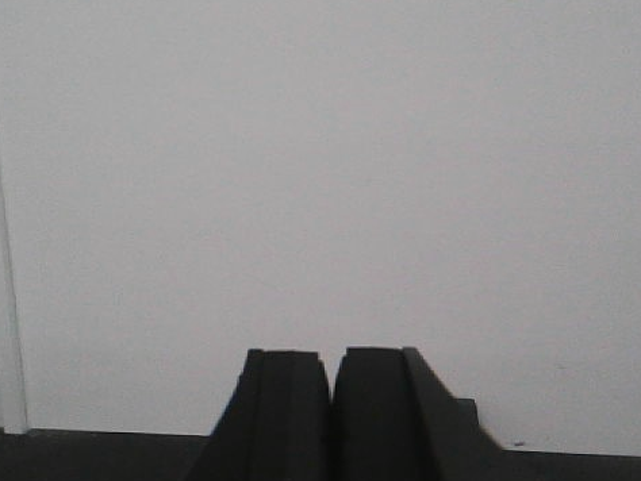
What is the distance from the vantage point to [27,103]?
0.77 metres

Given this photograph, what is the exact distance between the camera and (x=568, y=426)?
825 mm

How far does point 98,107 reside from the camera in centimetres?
76.2

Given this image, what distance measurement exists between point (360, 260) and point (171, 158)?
0.25 m

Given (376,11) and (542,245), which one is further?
(542,245)

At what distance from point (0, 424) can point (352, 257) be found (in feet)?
1.65

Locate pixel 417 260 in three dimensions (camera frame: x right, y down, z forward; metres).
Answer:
(0.114, 0.023, 0.784)

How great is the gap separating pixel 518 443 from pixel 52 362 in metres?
0.59

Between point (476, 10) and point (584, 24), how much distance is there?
11.7cm

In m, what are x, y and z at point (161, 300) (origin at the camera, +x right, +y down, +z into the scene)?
(-0.194, 0.073, 0.817)

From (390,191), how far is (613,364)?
34.0 cm

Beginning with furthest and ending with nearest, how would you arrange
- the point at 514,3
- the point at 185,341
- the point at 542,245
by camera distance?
the point at 185,341, the point at 542,245, the point at 514,3

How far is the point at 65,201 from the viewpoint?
0.79 meters

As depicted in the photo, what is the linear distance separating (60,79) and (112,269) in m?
0.23

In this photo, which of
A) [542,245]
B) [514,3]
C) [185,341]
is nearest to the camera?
[514,3]

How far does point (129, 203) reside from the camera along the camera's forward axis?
2.586ft

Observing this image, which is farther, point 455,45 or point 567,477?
point 567,477

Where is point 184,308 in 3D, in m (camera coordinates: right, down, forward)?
(-0.166, 0.083, 0.818)

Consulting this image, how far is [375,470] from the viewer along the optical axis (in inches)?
3.31

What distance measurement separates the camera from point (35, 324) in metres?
0.83

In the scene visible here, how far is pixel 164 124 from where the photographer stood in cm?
76.2

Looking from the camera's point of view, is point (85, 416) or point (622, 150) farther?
point (85, 416)

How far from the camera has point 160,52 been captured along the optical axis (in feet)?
2.44
